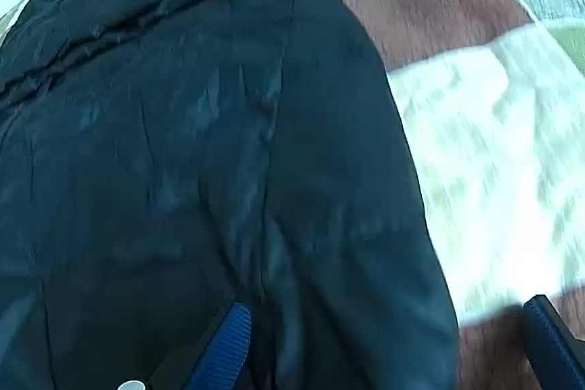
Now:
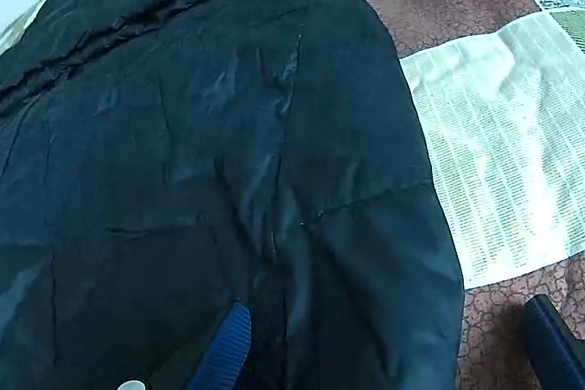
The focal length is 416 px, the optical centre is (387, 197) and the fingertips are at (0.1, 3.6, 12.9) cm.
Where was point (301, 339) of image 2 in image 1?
[295, 381]
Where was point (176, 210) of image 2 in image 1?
[162, 240]
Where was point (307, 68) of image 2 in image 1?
[292, 87]
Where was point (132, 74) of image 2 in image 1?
[113, 87]
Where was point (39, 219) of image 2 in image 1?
[27, 245]
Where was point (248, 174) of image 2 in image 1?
[233, 205]
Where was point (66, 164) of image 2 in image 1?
[51, 185]
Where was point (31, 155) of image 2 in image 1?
[15, 174]
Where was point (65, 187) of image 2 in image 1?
[51, 210]
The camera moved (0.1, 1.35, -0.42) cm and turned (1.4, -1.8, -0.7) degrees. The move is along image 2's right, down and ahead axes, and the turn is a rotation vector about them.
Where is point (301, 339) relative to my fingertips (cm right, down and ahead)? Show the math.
Same point in image 1: (295, 381)
Lens distortion: too large to triangulate
Depth ≈ 10.1 cm
Right of the camera ≈ -2.2 cm
Down from the camera ≈ 3.7 cm
Offset = (right, down, depth) - fingertips = (-2.2, 3.7, 10.1) - (0.1, 3.6, 12.9) = (-2.3, 0.1, -2.8) cm
Between the fingers? maybe
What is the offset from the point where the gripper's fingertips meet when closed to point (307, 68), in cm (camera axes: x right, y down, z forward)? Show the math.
Same point in image 1: (292, 87)
Lens distortion: too large to triangulate
Depth ≈ 15.8 cm
Right of the camera ≈ -3.2 cm
Down from the camera ≈ -5.1 cm
Offset = (right, down, depth) - fingertips = (-3.2, -5.1, 15.8) - (0.1, 3.6, 12.9) = (-3.3, -8.7, 2.9) cm
Between the fingers? no
